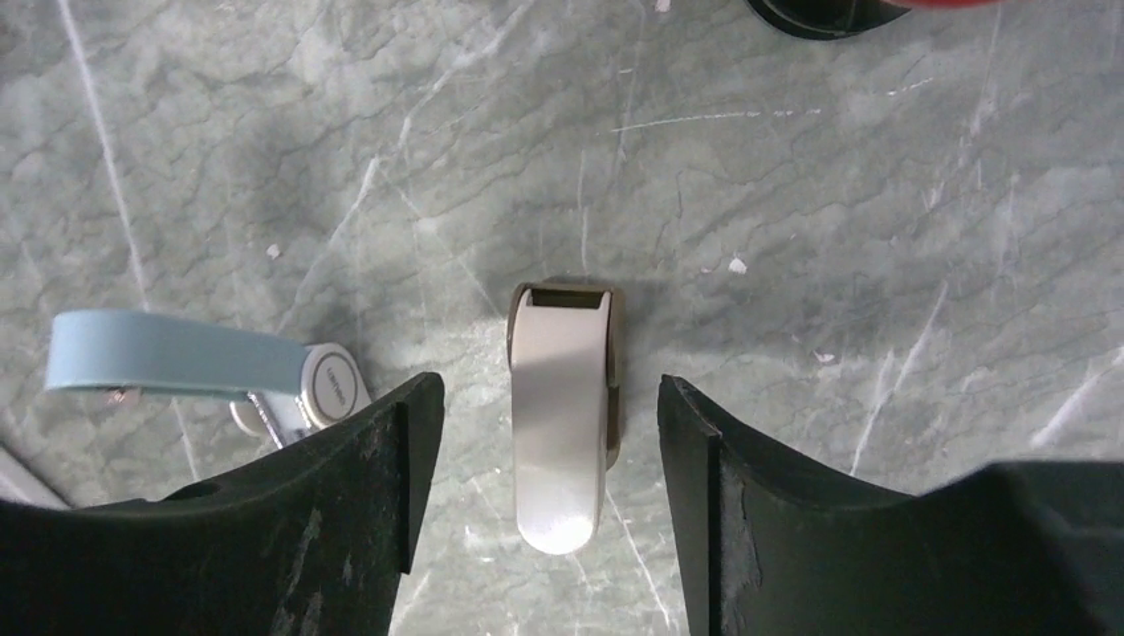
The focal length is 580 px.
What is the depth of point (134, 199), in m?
0.172
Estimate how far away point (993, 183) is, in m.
0.133
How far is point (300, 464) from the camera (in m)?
0.090
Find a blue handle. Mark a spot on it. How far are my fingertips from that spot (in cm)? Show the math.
Where the fingertips would meet: at (550, 387), depth: about 14.9 cm
Blue handle: at (118, 347), depth: about 11.5 cm
Ahead = object depth - fingertip depth = 11.5 - 14.9 = -3.4 cm
Right of the fingertips: about -8.6 cm
Down from the fingertips: about -1.2 cm
Distance = sqrt(ahead^2 + right^2 + down^2) = sqrt((-3.4)^2 + (-8.6)^2 + (-1.2)^2) = 9.3 cm
